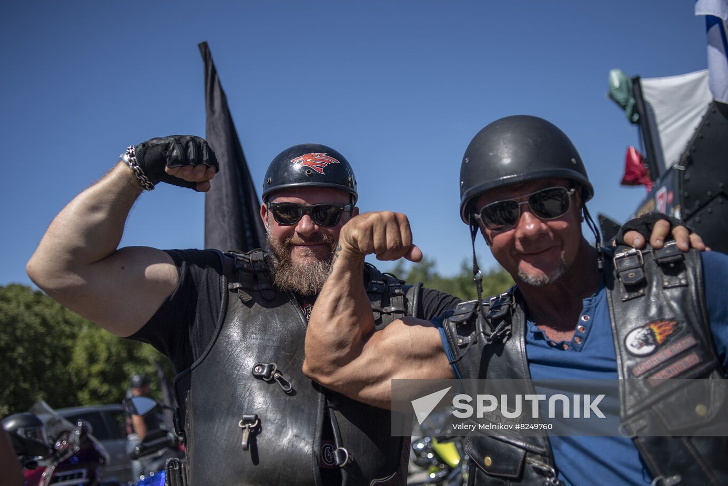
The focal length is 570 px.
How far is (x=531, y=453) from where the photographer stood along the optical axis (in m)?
2.02

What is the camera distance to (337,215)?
9.31ft

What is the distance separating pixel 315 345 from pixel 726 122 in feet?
12.1

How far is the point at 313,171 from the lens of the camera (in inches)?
112

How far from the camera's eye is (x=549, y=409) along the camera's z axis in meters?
2.05

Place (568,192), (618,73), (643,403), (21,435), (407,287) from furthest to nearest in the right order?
1. (618,73)
2. (21,435)
3. (407,287)
4. (568,192)
5. (643,403)

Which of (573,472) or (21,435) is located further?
(21,435)

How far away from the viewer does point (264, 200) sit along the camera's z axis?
3.02 m

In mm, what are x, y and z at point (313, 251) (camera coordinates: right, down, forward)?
(-242, 40, 2762)

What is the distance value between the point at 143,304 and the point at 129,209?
15.7 inches

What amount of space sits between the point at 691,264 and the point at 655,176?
20.7ft

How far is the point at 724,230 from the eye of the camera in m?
4.18

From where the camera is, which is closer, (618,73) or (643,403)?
(643,403)

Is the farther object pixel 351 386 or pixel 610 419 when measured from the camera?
pixel 351 386

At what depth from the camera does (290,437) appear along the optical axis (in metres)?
2.30

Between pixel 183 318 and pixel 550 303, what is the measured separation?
5.06 ft

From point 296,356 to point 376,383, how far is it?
38cm

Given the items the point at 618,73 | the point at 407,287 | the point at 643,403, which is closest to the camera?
the point at 643,403

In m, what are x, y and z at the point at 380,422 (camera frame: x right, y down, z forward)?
(0.07, 0.77, 2.48)

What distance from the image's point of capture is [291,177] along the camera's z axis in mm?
2830

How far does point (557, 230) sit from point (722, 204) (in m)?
2.78

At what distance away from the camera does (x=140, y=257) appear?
2.46 metres

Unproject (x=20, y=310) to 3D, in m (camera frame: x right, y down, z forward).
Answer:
(-9.59, 1.89, 16.04)
